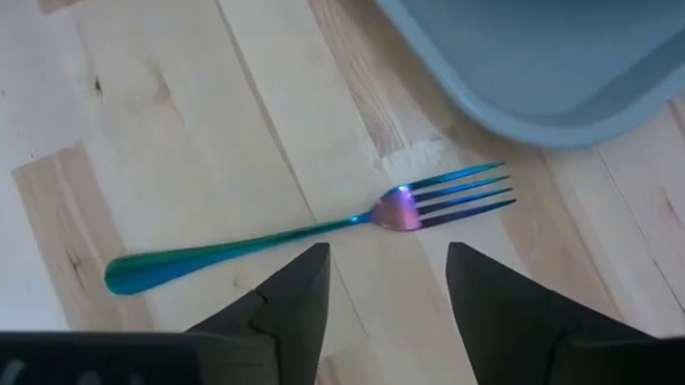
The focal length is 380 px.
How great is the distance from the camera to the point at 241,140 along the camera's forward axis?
0.196 m

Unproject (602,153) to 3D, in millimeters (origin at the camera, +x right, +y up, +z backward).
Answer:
(138, 21, -195)

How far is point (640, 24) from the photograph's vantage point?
0.654ft

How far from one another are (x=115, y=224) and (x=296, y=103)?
4.38 inches

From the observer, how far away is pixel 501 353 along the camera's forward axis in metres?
0.074

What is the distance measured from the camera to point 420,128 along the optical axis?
0.196m

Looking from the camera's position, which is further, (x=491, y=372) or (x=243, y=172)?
(x=243, y=172)

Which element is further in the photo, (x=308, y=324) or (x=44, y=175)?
(x=44, y=175)

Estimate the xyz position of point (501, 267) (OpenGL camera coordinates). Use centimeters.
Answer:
(3.7, -1.8, -8.6)

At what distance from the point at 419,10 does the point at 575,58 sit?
88mm

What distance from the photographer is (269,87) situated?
0.199m

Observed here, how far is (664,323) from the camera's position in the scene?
0.187 metres

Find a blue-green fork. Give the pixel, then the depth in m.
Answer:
(317, 231), 0.191 m

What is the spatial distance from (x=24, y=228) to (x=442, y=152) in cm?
21.7

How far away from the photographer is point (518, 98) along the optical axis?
196 millimetres

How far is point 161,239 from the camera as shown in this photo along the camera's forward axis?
0.627 ft

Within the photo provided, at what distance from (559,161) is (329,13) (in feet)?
0.480
